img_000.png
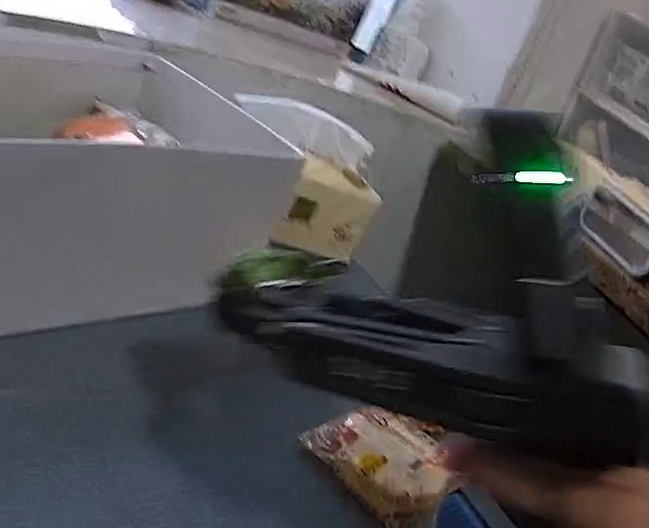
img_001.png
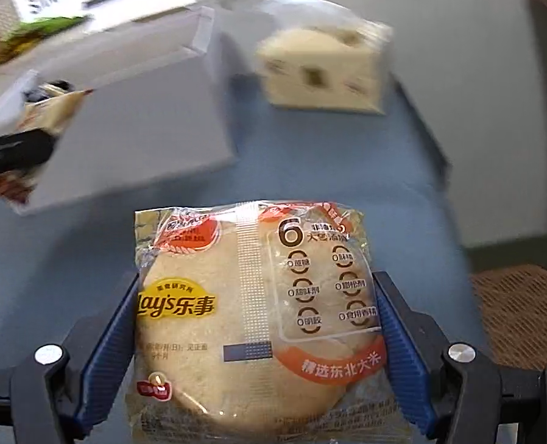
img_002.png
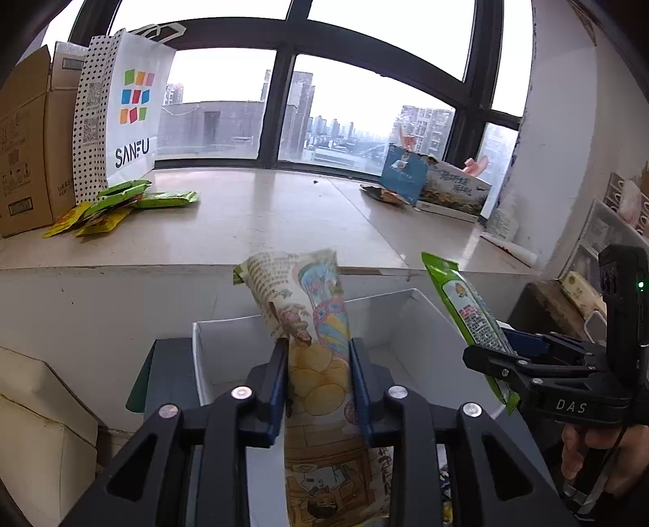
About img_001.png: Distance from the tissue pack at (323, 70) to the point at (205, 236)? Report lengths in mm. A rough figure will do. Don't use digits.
Three hundred six millimetres.
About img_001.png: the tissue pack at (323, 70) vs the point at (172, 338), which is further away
The tissue pack at (323, 70).
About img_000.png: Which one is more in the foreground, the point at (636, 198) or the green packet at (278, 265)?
The green packet at (278, 265).
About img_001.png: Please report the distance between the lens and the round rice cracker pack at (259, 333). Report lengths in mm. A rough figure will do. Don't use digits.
One hundred millimetres.
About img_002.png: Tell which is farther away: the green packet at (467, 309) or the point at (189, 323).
The point at (189, 323).
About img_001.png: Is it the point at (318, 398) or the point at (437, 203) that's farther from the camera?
The point at (437, 203).
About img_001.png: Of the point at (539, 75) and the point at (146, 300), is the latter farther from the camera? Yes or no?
No.
